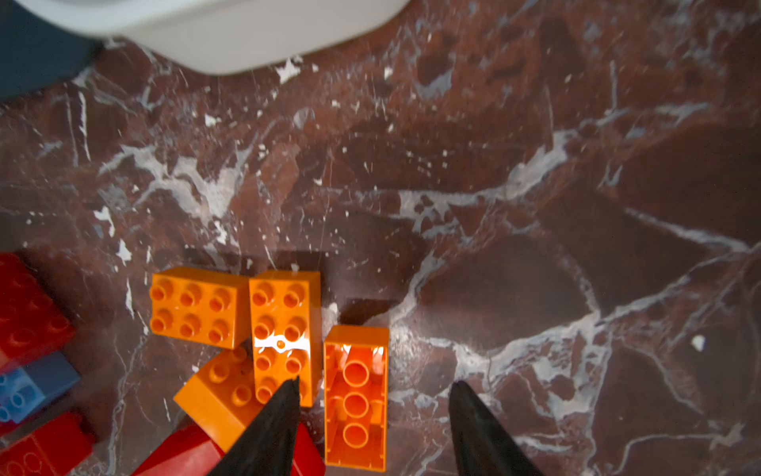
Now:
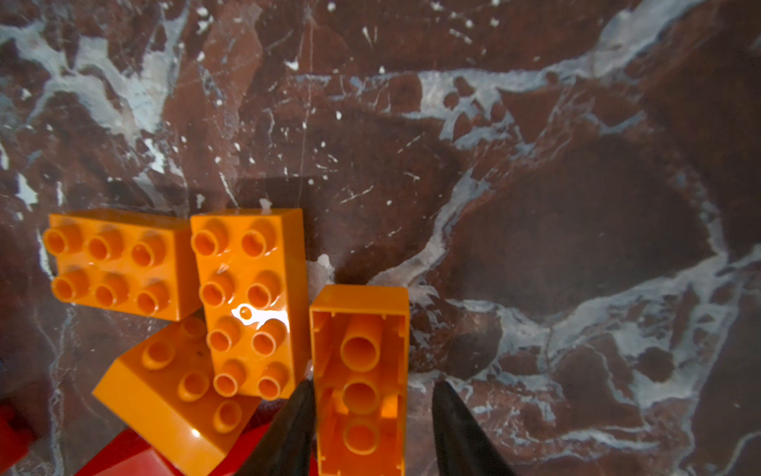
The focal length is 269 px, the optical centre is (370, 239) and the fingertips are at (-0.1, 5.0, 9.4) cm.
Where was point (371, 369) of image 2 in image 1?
[363, 385]
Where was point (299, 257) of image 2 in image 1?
[317, 305]
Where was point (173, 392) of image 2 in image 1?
[229, 399]
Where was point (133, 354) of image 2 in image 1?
[204, 371]
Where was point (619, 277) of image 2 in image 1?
[533, 325]
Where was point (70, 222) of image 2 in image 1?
[167, 280]
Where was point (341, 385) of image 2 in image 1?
[342, 396]
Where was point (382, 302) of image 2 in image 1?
[372, 338]
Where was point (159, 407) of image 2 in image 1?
[221, 410]
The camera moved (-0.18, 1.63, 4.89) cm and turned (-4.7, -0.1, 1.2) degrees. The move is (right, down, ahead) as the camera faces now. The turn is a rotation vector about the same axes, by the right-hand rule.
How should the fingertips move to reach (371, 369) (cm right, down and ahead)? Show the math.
In image 1: (363, 385)
Lens distortion: small, but non-square pixels can throw off triangulation
Estimated depth ≈ 8.7 cm
Right of the camera ≈ 0.0 cm
Down from the camera ≈ 3.9 cm
From the fingertips = (right, down, depth) - fingertips = (0.0, 3.9, 8.7) - (-0.1, 5.0, 9.4) = (0.1, -1.1, -0.7) cm
Is that point where the fingertips would close? maybe
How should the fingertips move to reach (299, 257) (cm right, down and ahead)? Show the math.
In image 1: (317, 305)
Lens distortion: small, but non-square pixels can throw off triangulation
Estimated depth ≈ 9.8 cm
Right of the camera = (x - centre x) * depth / focal length = (299 - 370) * 9.8 / 269 = -2.6 cm
Down from the camera = (y - centre y) * depth / focal length = (257 - 239) * 9.8 / 269 = 0.7 cm
From the fingertips = (right, down, depth) - fingertips = (-2.6, 0.7, 9.8) - (-0.1, 5.0, 9.4) = (-2.5, -4.3, 0.4) cm
Is that point where the fingertips would close? no
